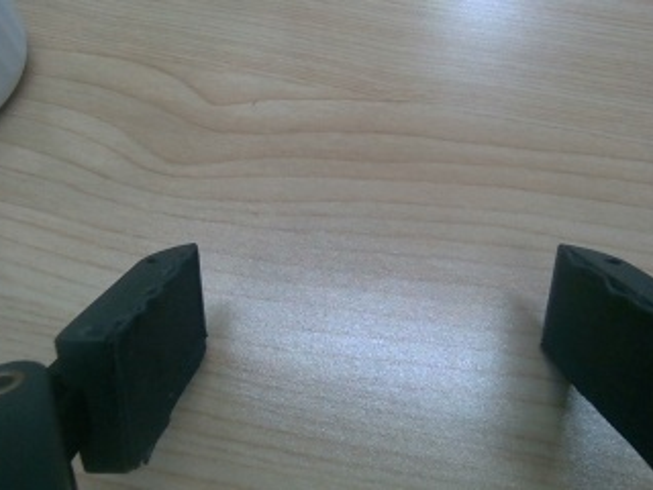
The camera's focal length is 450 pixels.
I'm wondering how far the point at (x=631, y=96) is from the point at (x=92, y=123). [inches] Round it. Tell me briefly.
Close to 7 inches.
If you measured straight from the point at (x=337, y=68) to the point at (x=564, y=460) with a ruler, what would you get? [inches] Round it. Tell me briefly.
I'd say 5 inches.
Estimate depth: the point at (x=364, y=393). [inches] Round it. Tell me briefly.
Roughly 4 inches from the viewpoint.
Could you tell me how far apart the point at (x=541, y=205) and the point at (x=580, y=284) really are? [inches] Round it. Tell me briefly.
Roughly 2 inches.
